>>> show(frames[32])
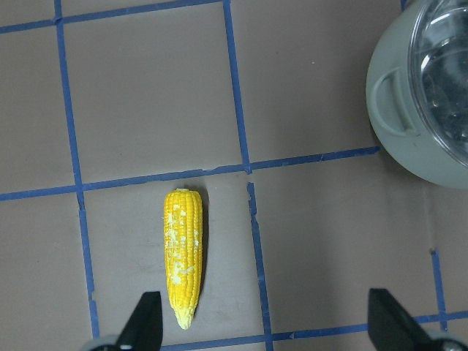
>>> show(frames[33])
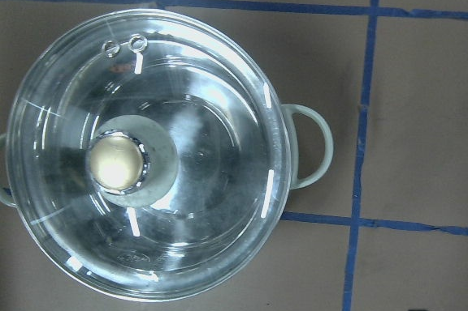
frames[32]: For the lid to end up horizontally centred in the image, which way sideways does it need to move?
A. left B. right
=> A
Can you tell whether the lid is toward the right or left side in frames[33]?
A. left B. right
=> A
